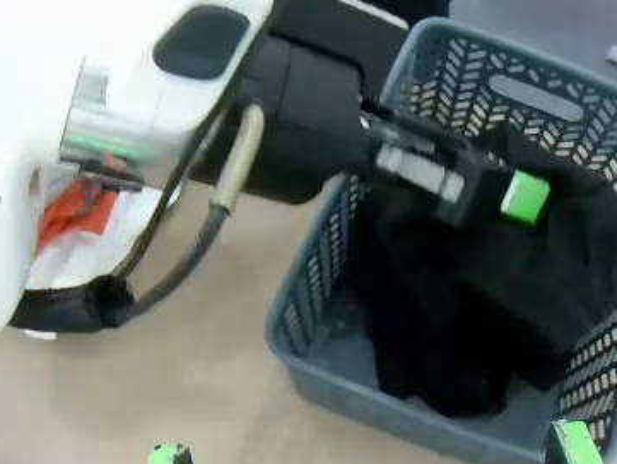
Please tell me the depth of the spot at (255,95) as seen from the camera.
~0.213 m
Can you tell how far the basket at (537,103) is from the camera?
~0.508 m
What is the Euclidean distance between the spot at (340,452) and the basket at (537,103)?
~0.335 m
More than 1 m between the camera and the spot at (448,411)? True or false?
false
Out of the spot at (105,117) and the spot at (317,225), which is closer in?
the spot at (105,117)
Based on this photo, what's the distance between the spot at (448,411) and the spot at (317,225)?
~0.176 m
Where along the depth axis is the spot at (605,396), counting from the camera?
~0.351 m
